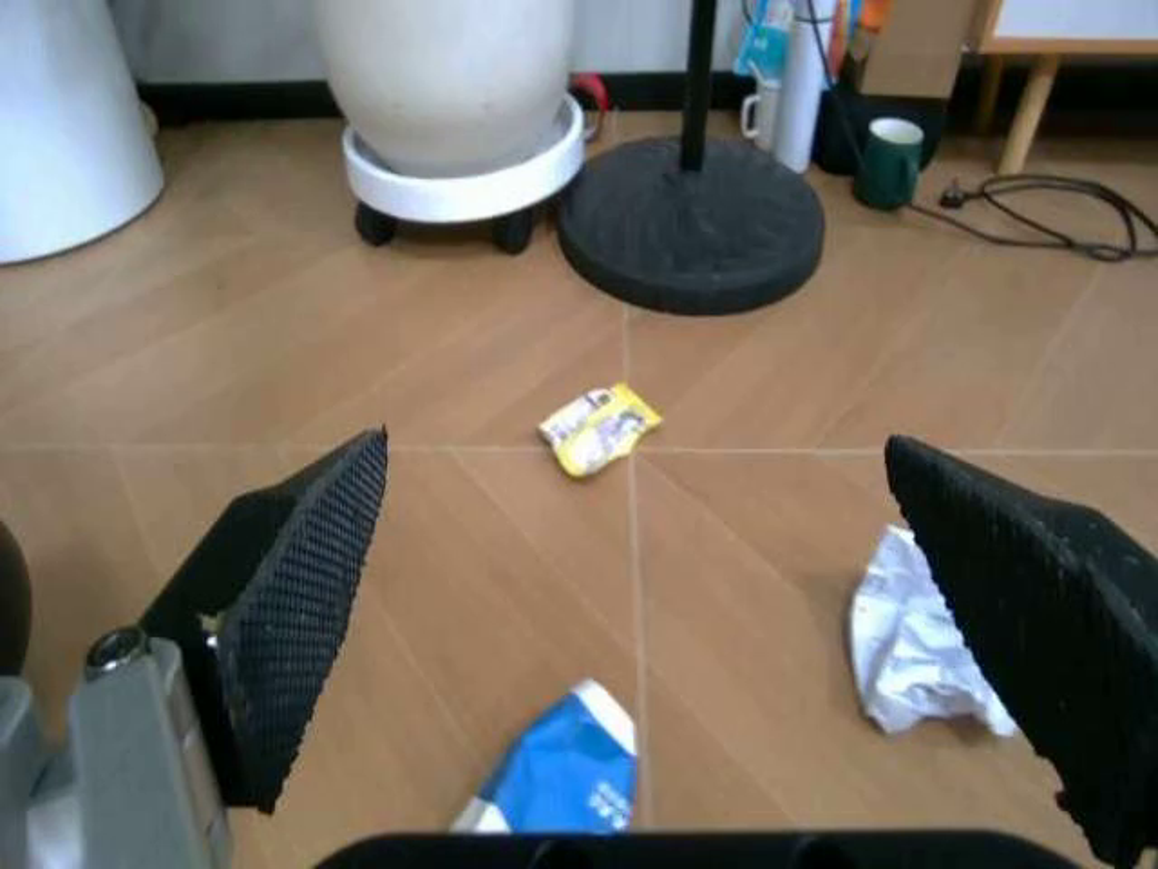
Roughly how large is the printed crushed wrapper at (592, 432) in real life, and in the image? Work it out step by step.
True size ≈ 11.7 cm
Opposite edges: (557, 455), (642, 400)
Size in the image = √((642 − 557)² + (455 − 400)²) = 101 px
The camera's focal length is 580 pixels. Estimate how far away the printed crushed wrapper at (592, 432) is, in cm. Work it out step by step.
Depth = focal length × true size / size in the image = 580 × 11.7 / 101 = 67.2 cm
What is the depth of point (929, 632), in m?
0.455
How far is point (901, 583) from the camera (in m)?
0.481
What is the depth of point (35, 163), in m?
0.896
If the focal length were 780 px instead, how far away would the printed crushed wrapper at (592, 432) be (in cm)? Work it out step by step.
Depth = focal length × true size / size in the image = 780 × 11.7 / 101 = 90.4 cm
